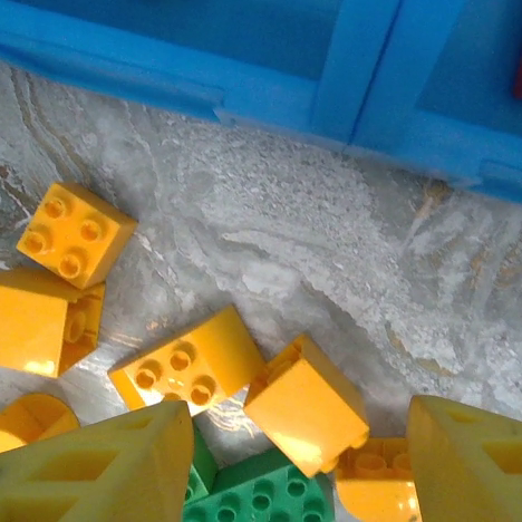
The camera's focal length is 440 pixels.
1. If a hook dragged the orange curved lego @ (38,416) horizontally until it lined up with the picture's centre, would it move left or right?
right
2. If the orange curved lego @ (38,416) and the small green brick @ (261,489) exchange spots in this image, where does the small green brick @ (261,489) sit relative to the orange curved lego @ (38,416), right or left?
left
